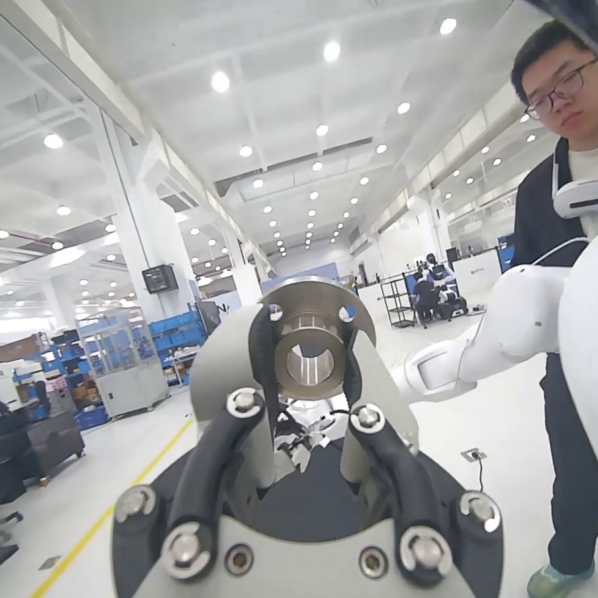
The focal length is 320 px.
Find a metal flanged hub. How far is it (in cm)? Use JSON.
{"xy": [318, 314], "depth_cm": 12.6}
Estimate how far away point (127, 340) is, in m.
6.038
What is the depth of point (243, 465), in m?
0.088
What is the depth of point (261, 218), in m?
8.086
